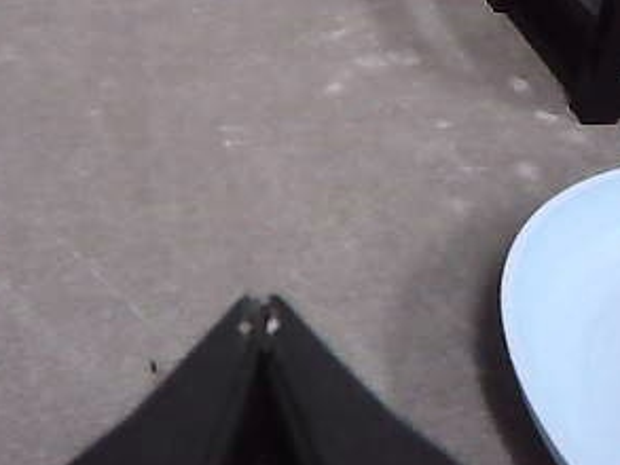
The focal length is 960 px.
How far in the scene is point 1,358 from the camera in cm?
27.1

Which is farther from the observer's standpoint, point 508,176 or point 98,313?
point 508,176

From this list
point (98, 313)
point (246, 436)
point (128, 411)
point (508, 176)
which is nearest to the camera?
point (246, 436)

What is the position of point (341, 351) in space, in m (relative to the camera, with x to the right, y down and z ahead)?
(0.009, 0.035, 0.289)

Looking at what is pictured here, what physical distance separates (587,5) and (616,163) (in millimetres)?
73

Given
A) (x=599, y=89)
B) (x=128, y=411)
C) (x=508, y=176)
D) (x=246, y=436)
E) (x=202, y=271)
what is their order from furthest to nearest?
(x=599, y=89) > (x=508, y=176) > (x=202, y=271) > (x=128, y=411) > (x=246, y=436)

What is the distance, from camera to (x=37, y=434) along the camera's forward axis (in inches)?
9.96

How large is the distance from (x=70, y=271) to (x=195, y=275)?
39mm

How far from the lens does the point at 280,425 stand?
104 millimetres

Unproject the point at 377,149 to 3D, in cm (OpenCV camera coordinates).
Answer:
(2.6, -3.3, 37.5)

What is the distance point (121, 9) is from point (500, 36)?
0.182m

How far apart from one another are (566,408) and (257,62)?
0.213 metres

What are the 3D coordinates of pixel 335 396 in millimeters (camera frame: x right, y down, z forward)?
(3, 17, 102)

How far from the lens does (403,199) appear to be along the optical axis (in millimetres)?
351

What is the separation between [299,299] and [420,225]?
0.061 metres

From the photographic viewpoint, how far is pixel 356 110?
39.4 cm

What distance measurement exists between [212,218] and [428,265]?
0.074m

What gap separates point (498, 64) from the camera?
43.9 cm

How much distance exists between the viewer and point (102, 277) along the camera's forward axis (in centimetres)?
30.0

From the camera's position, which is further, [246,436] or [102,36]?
[102,36]

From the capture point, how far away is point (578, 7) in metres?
0.411

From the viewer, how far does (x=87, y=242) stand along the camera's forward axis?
0.313 metres

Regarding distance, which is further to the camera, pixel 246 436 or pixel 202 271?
pixel 202 271
